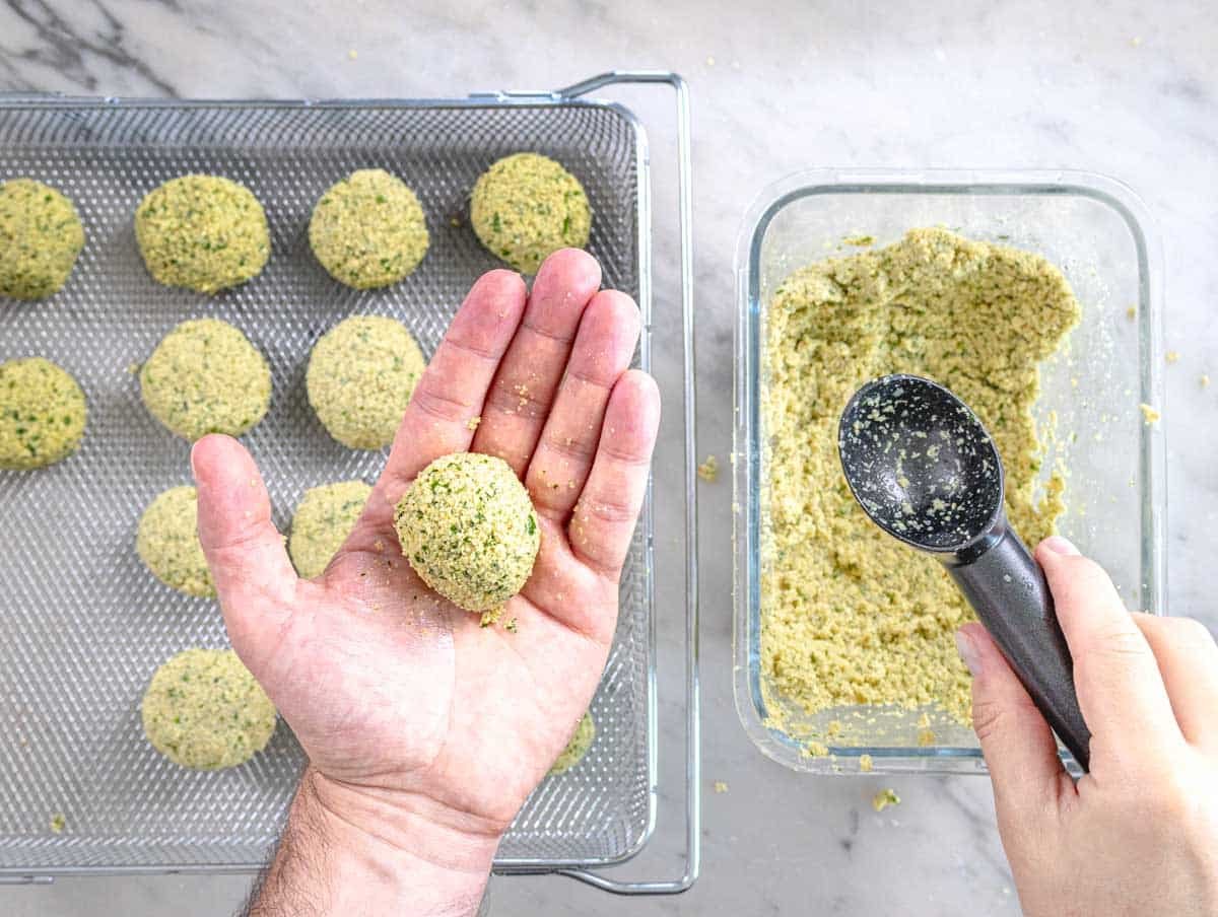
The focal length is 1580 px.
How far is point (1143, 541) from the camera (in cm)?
55.4
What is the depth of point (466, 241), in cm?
60.9
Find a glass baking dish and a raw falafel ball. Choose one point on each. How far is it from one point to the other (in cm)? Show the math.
Glass baking dish: at (1070, 405), depth: about 57.5 cm
Raw falafel ball: at (469, 530), depth: about 48.8 cm
Gap in the image plane: about 21.4 cm
Depth gap = 57.5 - 48.8 = 8.7 cm
Total distance = sqrt(gap in the image plane^2 + depth gap^2) = sqrt(21.4^2 + 8.7^2) = 23.1 cm
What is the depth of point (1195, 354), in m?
0.614
